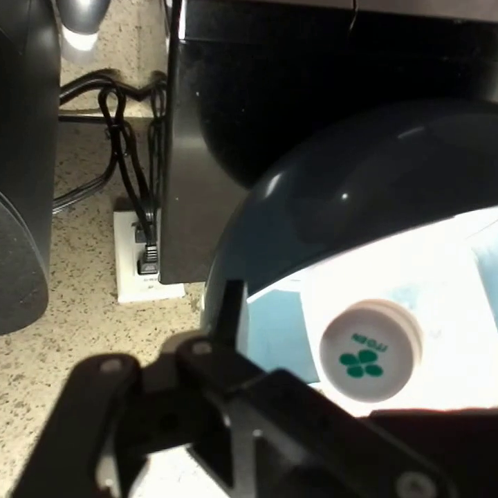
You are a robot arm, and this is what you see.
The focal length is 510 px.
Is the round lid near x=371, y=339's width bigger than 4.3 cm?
no
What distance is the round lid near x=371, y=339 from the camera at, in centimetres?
15.6
